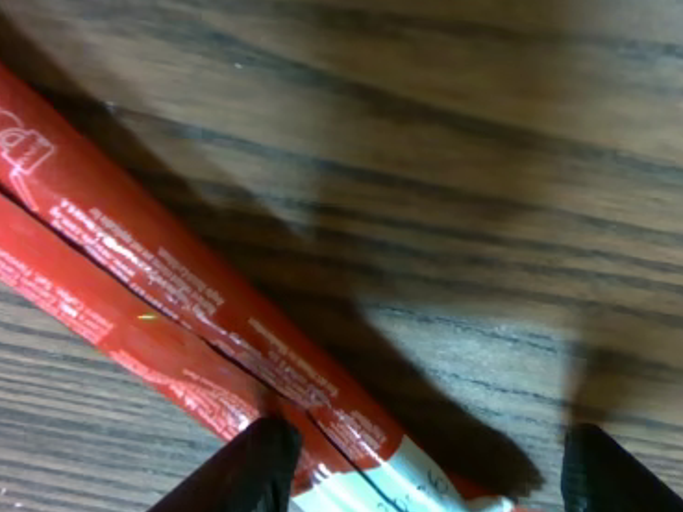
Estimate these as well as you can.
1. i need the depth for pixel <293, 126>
Around 8.2 centimeters.
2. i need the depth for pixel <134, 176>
Around 9.0 centimeters.
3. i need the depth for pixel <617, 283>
Around 8.3 centimeters.
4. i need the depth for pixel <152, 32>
Around 8.0 centimeters.
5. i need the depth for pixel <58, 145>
Around 8.6 centimeters.
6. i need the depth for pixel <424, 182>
Around 8.2 centimeters.
